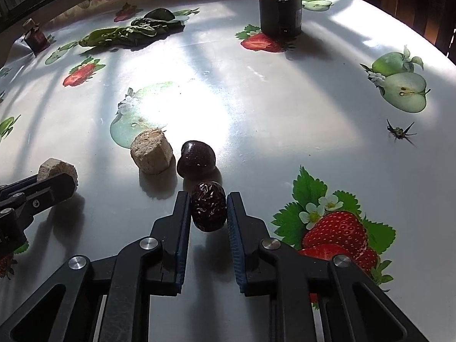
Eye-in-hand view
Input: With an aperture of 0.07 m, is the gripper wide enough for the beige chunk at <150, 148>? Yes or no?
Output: yes
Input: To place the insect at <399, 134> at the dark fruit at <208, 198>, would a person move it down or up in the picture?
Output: down
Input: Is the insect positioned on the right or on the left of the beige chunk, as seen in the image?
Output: right
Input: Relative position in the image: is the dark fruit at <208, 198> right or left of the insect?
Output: left
